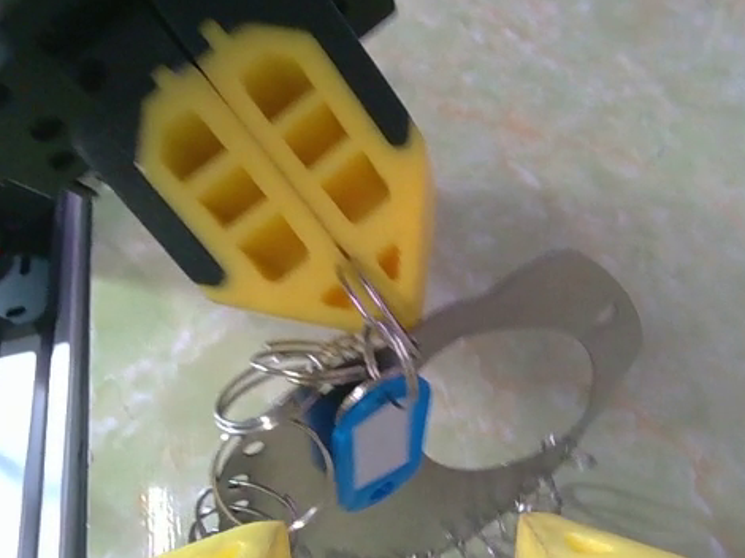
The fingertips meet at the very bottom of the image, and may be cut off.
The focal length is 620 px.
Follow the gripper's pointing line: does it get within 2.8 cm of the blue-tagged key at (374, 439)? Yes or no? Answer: Yes.
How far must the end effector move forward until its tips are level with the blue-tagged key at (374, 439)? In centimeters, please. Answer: Roughly 4.1 cm.
